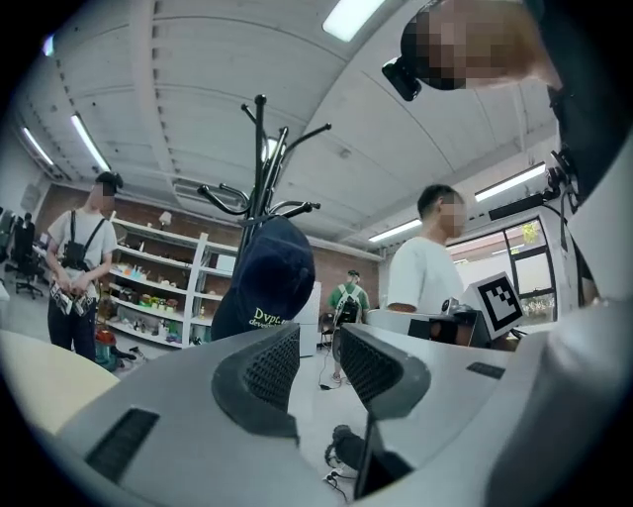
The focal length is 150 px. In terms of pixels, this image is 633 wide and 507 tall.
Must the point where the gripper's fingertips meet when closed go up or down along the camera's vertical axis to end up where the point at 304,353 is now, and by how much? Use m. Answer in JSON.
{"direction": "down", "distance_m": 1.881}

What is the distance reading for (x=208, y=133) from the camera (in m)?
1.322

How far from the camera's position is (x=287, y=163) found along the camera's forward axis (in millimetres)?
1676

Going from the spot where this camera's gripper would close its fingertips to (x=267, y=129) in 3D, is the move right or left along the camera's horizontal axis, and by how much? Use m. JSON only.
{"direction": "left", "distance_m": 0.599}

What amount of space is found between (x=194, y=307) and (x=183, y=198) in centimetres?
197.2

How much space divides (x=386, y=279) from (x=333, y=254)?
1840 mm

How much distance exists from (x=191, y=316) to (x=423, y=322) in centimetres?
282.8

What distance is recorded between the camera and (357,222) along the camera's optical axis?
3.338 metres

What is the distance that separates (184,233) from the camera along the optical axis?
95.89 inches

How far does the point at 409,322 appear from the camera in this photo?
0.463ft

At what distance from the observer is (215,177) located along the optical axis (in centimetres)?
210.4

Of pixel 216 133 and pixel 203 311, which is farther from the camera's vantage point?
pixel 203 311

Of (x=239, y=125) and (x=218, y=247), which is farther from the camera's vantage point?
(x=218, y=247)

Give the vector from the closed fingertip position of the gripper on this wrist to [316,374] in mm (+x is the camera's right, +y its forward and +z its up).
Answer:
(-60, 1794, -1816)

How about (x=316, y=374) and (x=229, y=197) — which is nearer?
(x=316, y=374)

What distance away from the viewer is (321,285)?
374.5 centimetres

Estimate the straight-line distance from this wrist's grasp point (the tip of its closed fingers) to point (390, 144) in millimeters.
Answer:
2055

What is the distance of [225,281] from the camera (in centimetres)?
266.1

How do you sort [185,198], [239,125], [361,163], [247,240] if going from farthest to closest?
[185,198]
[361,163]
[239,125]
[247,240]

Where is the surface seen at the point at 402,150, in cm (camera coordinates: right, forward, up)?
(101.0, 149.2, 124.8)

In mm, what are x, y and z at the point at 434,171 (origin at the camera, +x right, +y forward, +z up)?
(1650, 1685, 1148)

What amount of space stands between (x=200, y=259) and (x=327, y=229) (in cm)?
286.5

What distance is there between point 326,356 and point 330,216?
9.611 ft

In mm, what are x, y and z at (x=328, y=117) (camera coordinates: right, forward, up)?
(97, 1232, 1380)

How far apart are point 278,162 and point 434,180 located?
252.9 cm

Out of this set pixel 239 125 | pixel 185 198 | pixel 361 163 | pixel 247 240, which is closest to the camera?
pixel 247 240

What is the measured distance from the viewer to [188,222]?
8.237ft
